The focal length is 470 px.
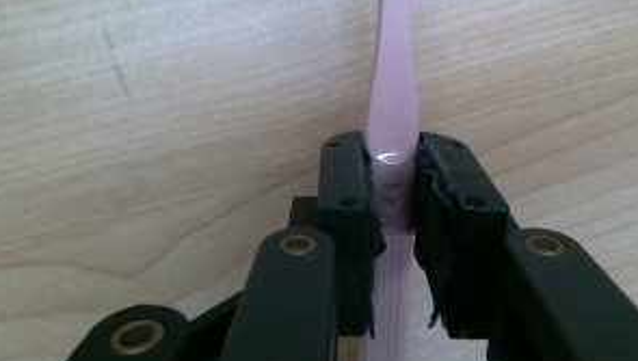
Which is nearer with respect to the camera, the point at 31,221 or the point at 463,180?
the point at 463,180

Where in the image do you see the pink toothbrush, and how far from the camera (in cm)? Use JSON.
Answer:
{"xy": [394, 89], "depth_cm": 9.1}

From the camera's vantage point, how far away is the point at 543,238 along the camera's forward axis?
7.4 cm

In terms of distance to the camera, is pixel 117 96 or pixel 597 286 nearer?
pixel 597 286

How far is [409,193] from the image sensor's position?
0.315 ft

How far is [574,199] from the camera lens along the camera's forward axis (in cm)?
12.9

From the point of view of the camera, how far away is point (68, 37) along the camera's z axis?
0.120 m

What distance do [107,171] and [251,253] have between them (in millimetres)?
43

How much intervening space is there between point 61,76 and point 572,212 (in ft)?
0.465

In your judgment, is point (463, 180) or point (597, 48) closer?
point (463, 180)

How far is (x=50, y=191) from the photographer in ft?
0.413

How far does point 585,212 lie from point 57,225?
144mm

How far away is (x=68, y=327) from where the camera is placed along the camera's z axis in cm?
13.1

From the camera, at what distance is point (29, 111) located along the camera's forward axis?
0.402 ft

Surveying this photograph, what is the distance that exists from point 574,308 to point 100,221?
0.113 metres

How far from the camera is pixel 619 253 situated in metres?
0.131

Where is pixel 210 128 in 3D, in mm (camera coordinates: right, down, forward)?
(-28, -14, 124)

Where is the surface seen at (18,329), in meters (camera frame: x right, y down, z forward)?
(-0.081, 0.040, 0.131)
